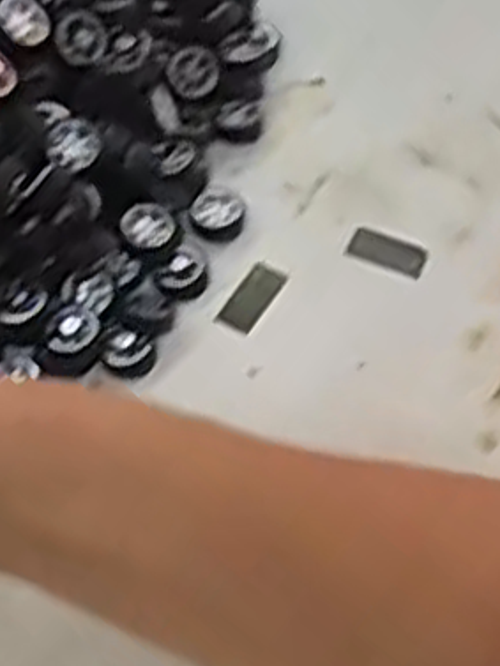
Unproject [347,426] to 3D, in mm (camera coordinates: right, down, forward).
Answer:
(32, 30, 377)

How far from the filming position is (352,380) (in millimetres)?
387

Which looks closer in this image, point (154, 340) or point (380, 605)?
point (380, 605)

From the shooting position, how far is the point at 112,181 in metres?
0.400

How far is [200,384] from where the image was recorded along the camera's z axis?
39.0 cm

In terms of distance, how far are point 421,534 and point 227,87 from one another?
0.217 meters

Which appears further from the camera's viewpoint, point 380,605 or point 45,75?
point 45,75

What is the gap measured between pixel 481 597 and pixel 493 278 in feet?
0.513

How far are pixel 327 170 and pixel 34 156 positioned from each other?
106 millimetres

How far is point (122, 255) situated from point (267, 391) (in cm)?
6.9

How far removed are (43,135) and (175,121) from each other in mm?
52

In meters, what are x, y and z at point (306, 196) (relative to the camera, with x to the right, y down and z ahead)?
(0.021, -0.048, 0.428)

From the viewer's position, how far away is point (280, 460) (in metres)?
0.293

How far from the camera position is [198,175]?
0.428 m

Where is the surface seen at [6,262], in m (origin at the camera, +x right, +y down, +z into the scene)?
(-0.076, -0.021, 0.383)

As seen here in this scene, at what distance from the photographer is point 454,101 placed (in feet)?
1.486

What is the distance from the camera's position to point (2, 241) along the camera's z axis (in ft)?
1.256

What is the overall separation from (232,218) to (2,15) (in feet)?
0.318

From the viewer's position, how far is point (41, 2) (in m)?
0.423

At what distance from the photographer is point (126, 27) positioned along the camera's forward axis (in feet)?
1.413
